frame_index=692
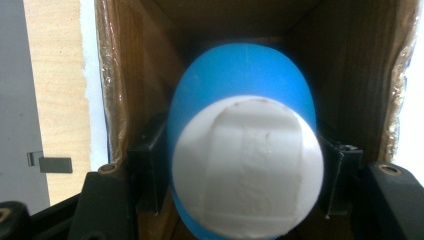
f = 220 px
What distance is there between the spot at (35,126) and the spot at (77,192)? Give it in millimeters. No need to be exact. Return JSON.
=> {"value_mm": 965}
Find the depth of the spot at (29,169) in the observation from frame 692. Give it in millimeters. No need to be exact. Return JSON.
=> {"value_mm": 1040}
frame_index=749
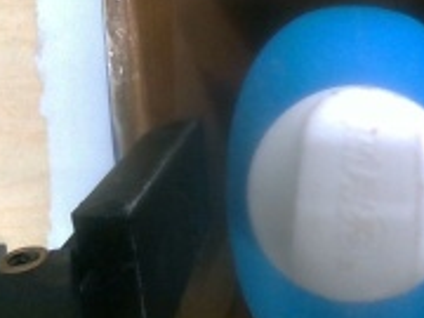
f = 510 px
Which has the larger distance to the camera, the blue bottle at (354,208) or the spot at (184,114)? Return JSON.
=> {"value": "spot at (184,114)"}
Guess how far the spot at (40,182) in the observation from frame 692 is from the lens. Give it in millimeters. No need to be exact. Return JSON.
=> {"value_mm": 1046}
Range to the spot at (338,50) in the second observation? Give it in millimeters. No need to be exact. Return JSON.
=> {"value_mm": 79}
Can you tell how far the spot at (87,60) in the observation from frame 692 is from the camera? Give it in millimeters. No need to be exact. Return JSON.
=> {"value_mm": 250}
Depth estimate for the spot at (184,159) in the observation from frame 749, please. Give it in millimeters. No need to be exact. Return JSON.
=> {"value_mm": 92}
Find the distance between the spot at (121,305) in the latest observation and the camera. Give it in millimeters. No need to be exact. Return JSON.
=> {"value_mm": 77}
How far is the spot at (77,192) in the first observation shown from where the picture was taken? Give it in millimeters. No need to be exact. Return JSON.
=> {"value_mm": 285}
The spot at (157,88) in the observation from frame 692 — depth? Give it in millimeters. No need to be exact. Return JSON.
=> {"value_mm": 106}
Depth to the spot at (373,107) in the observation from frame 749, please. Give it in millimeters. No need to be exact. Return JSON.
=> {"value_mm": 76}
